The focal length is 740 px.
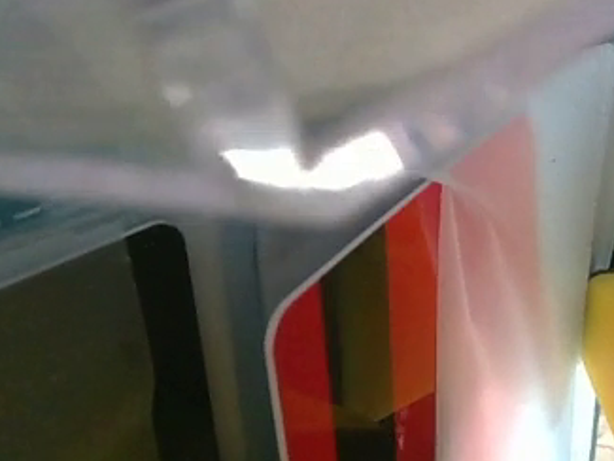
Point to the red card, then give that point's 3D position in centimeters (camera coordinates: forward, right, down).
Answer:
[363,412], at (7.6, 0.6, 1.9)

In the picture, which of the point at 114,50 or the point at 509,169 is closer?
the point at 114,50

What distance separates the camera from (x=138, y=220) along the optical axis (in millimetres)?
71

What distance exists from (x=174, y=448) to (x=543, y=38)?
7.3 cm

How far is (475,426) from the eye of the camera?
10.5 centimetres

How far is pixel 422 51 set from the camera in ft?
0.290

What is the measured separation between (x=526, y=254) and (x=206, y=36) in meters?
0.059

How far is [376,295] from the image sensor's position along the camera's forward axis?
74 millimetres

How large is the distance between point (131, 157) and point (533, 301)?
69 mm

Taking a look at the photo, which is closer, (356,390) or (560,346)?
(356,390)

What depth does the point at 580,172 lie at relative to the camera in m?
0.113

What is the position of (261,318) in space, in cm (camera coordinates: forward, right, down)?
(8.5, -0.5, 1.0)

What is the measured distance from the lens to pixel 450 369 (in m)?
0.091

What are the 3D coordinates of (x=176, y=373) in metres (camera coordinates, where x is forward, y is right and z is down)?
(0.080, -0.013, 0.015)

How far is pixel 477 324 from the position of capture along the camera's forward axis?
97 millimetres

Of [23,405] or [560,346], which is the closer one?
[23,405]

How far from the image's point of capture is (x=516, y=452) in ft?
0.404
